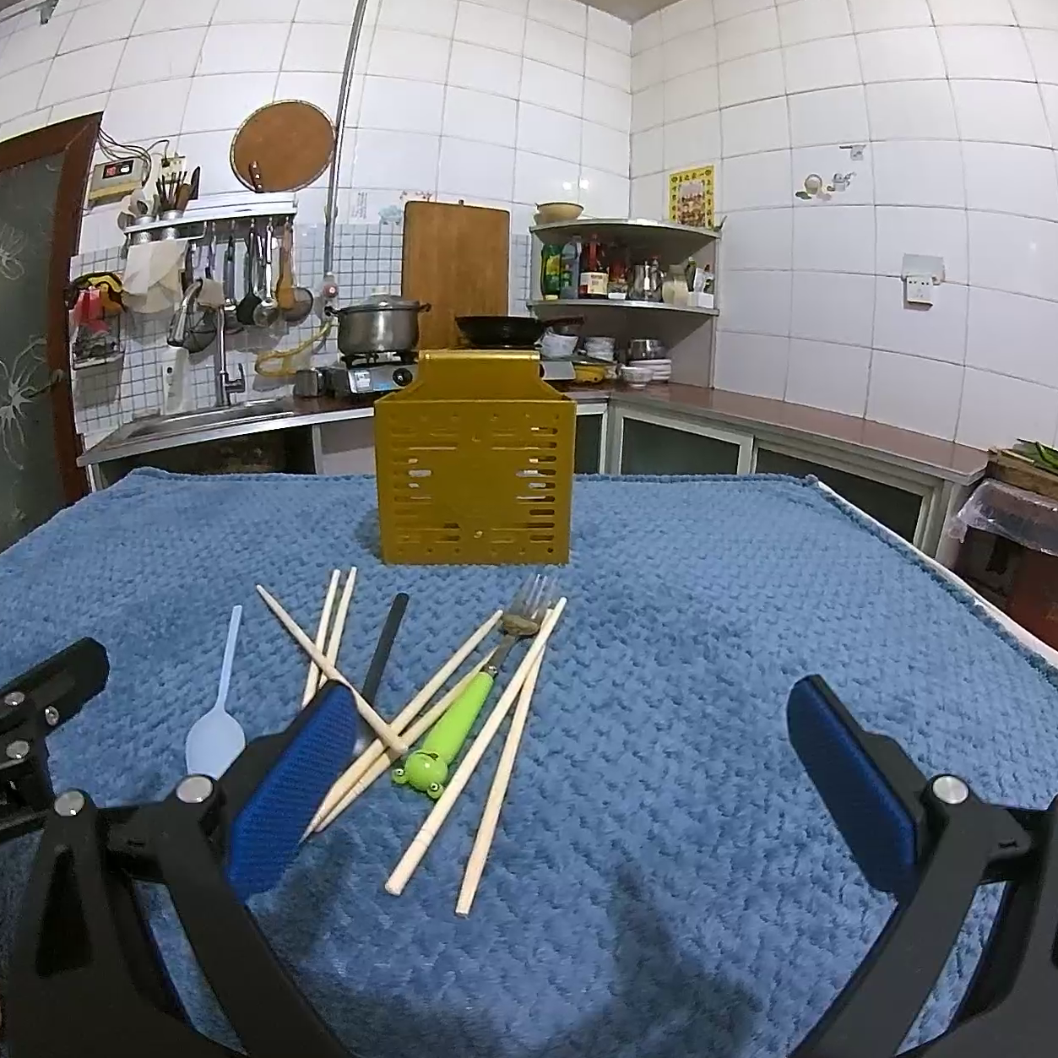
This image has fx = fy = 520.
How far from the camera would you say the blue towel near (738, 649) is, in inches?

Approx. 12.2 inches.

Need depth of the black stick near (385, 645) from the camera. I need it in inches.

Approx. 11.7 inches.

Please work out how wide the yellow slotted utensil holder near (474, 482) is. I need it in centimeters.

Approx. 15.2 centimeters.

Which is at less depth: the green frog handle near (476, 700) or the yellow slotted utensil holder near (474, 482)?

The green frog handle.

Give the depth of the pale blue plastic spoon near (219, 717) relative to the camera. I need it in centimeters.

Approx. 20.5 centimeters.

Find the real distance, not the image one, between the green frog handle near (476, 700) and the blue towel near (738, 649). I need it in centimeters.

Approx. 16.5 centimeters.

